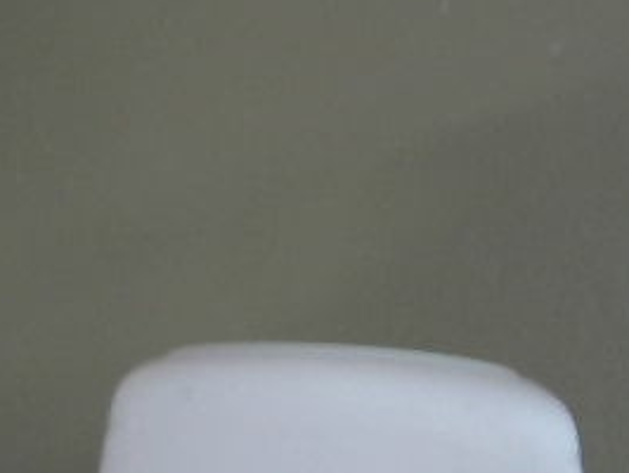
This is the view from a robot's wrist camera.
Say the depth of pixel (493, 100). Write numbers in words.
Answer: Two hundred eighty-three millimetres.
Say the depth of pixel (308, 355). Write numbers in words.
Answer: One hundred sixty-seven millimetres.
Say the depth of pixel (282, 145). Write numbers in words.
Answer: Two hundred seventy-eight millimetres.
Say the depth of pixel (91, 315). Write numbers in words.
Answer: Two hundred seventy millimetres.
